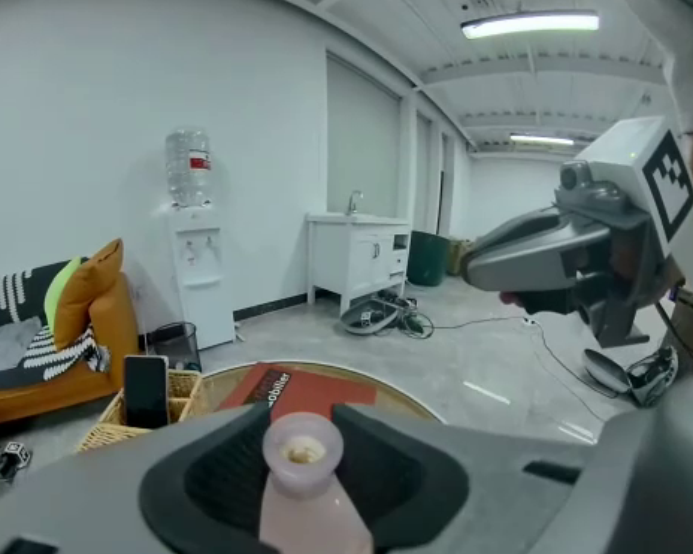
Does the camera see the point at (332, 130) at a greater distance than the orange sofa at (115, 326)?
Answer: Yep
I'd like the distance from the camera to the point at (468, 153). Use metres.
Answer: Looks like 5.017 metres.
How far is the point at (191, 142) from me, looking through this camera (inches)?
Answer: Its depth is about 36.6 inches.
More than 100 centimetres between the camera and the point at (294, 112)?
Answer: Yep
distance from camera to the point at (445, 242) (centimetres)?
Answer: Close to 264.9 centimetres.
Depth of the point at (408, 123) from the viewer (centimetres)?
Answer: Close to 295.0 centimetres.
